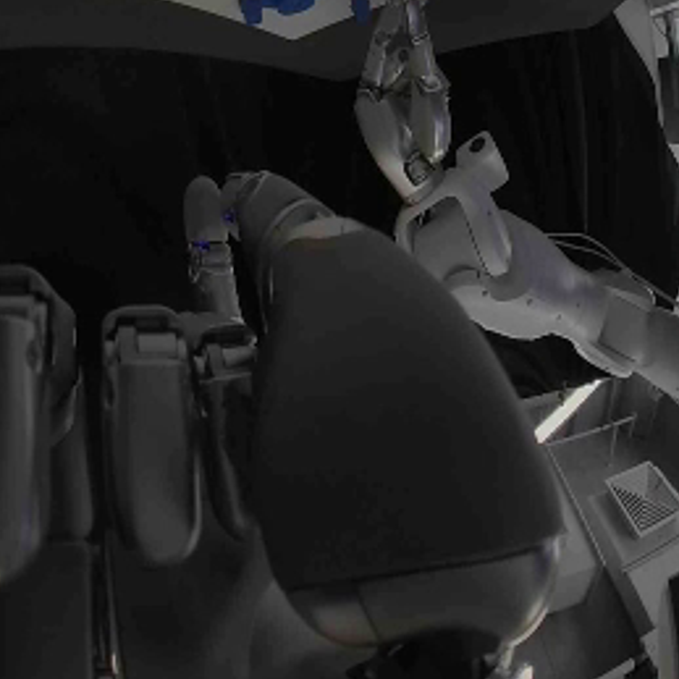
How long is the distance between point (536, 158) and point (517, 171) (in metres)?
0.083

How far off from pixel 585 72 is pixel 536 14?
872 millimetres

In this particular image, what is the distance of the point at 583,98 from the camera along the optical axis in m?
1.001

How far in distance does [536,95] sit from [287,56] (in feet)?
3.319

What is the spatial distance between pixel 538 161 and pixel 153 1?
1.247 metres

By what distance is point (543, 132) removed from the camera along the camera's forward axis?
3.501ft

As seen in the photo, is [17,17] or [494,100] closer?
[17,17]

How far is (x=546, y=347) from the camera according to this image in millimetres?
1277

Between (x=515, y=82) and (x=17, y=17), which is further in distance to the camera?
(x=515, y=82)

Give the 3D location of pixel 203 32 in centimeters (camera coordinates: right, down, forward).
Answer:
(-14.1, -26.3, 29.6)

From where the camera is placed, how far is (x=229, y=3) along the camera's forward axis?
240mm

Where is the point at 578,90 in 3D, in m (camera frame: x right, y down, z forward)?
(0.906, -0.678, 1.000)

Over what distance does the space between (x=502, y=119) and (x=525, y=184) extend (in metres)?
0.202

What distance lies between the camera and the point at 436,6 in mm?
372

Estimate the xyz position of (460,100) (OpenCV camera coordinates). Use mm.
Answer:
(408, -596, 993)

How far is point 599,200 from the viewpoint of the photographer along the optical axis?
3.774 ft

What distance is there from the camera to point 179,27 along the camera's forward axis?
26.5 centimetres

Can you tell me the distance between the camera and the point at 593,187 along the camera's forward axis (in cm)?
113.2

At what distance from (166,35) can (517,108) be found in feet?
3.745

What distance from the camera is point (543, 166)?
1.073m
